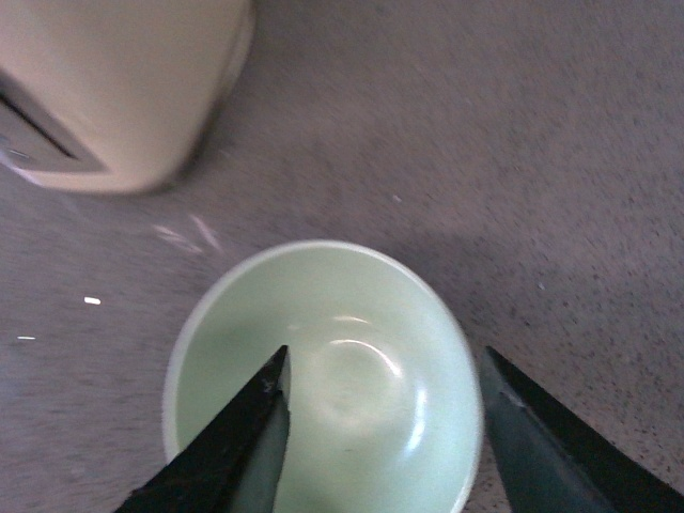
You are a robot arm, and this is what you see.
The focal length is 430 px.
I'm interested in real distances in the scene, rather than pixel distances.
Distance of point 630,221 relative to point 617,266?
approximately 1.3 inches

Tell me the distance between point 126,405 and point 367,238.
approximately 7.2 inches

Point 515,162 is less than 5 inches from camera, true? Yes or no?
no

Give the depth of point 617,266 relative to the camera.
approximately 9.4 inches

